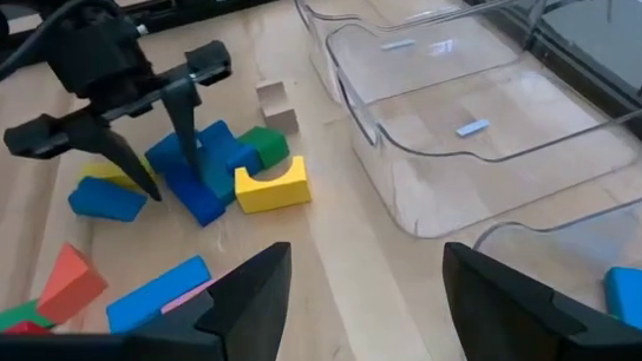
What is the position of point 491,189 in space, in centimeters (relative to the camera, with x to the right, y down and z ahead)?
(14.4, 0.7, 31.8)

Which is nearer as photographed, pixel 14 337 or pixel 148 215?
pixel 14 337

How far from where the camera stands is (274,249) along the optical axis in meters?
0.10

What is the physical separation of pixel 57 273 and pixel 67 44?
0.17m

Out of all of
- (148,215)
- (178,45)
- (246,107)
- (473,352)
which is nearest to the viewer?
(473,352)

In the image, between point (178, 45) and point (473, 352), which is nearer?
point (473, 352)

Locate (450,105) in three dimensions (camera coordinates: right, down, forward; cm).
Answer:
(13.3, -7.7, 39.2)

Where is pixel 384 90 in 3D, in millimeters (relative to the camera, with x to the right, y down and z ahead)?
(70, -99, 422)

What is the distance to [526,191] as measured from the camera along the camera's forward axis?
0.31 metres

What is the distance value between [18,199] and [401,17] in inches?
19.49

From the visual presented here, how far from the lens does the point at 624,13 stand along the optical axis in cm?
32.7

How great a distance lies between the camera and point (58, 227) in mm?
362

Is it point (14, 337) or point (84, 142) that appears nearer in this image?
point (14, 337)

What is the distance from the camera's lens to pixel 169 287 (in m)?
0.29

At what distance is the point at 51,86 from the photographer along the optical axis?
529 mm

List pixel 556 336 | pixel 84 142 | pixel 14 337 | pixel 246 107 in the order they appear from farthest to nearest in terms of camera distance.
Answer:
pixel 246 107 → pixel 84 142 → pixel 556 336 → pixel 14 337

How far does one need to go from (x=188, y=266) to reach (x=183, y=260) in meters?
0.02

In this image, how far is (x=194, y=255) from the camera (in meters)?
0.32

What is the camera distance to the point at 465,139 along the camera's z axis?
359mm

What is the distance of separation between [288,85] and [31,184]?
292mm

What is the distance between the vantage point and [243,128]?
0.42m

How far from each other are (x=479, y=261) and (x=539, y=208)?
25.3cm

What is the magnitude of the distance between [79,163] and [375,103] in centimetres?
32.3
